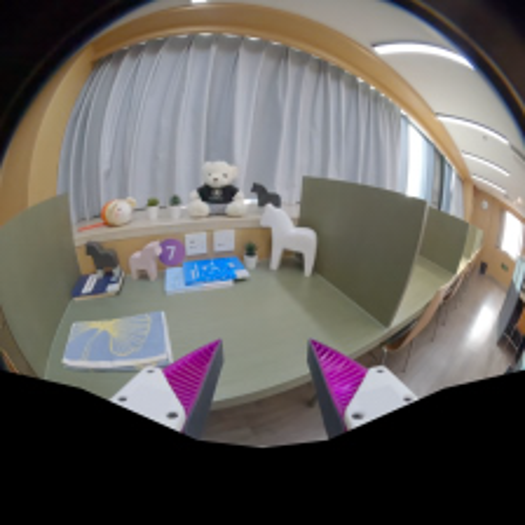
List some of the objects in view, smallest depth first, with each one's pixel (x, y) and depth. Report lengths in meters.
light blue book: [127, 343], 0.405 m
black horse figurine: [104, 258], 0.600 m
orange and white plush toy: [118, 212], 0.660 m
white horse figurine: [146, 258], 0.676 m
light blue book: [174, 282], 0.692 m
bright blue book: [214, 270], 0.769 m
small potted plant: [174, 205], 0.786 m
wooden chair: [404, 341], 0.786 m
small potted plant: [153, 205], 0.792 m
white horse figurine: [284, 233], 0.797 m
white teddy bear: [216, 195], 0.829 m
small potted plant: [249, 251], 0.856 m
black horse figurine: [266, 198], 0.907 m

